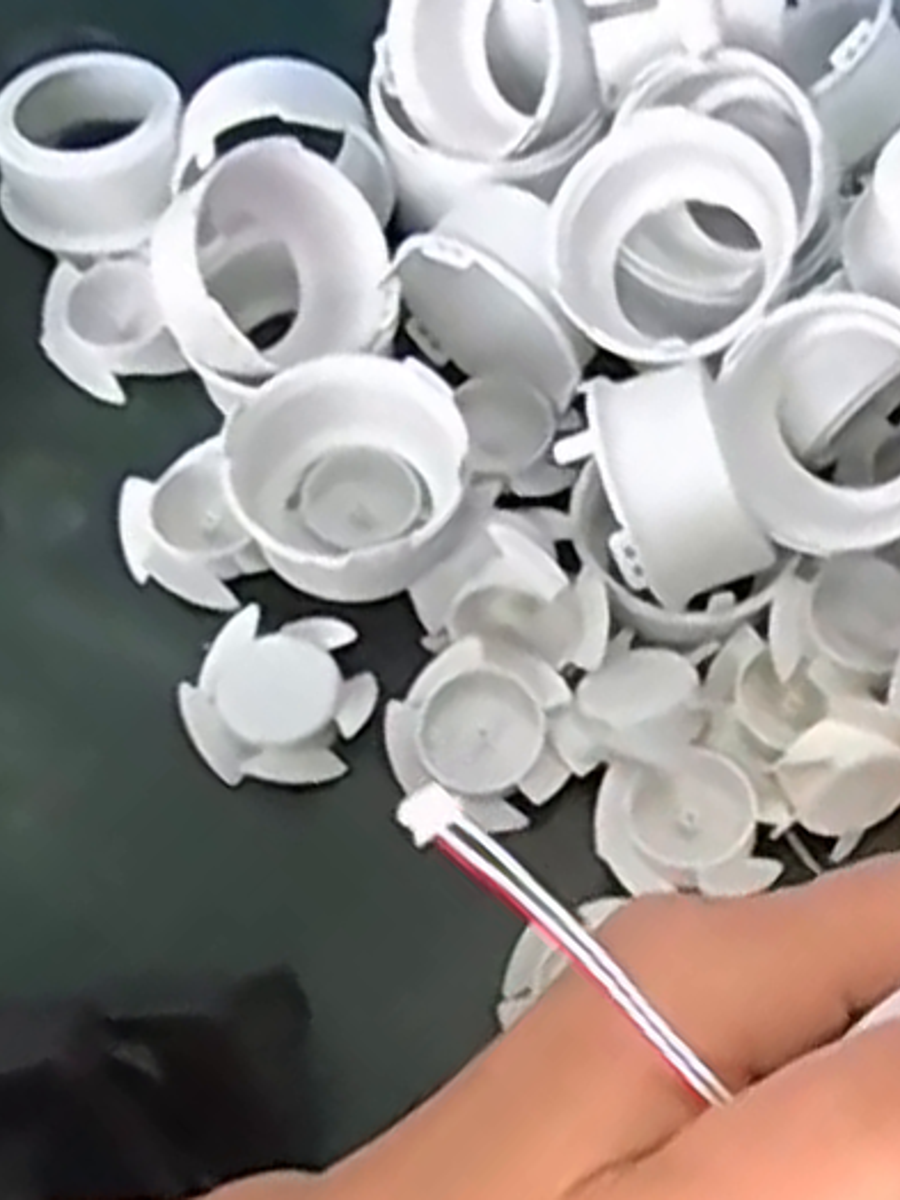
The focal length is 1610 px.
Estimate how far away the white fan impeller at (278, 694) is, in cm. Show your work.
Endpoints: (177, 692), (378, 692)
True span ≈ 4.5 cm
Apparent span = 378 − 177 = 201 px
Depth = focal length × true span ÷ apparent span = 1610 × 4.5 ÷ 201 = 36.0 cm
